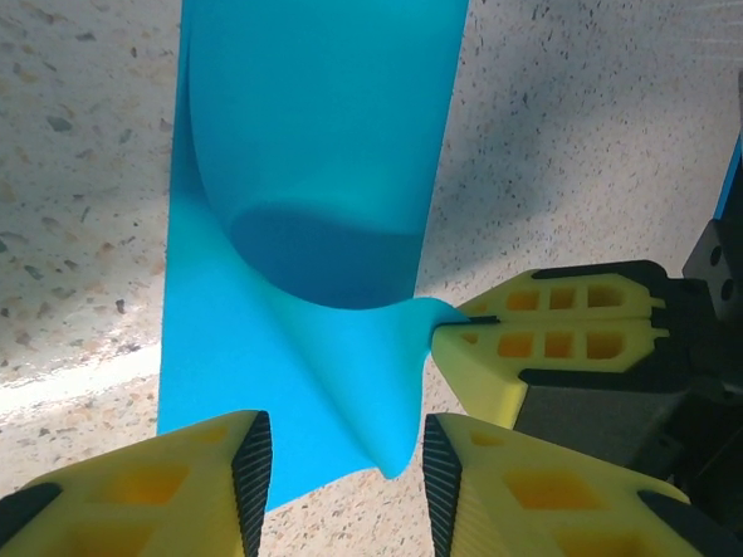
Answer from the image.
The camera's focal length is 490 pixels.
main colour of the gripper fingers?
Yellow with black
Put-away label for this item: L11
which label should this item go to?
L11
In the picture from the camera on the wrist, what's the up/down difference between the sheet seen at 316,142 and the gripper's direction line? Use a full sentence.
In the gripper frame, the vertical correction needed to align with the sheet seen at 316,142 is 0.038 m up.
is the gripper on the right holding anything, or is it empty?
It's closed on the edge of the sheet.
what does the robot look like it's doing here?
It looks like it's folding or handling a thin flexible sheet with two grippers.
